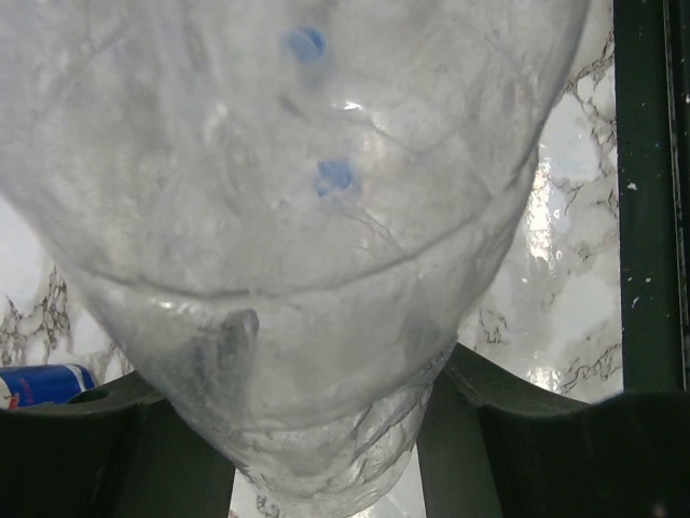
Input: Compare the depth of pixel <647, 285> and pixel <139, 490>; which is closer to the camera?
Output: Pixel <139, 490>
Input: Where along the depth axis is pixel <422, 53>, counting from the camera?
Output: About 0.283 m
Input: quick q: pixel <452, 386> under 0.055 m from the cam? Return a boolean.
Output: False
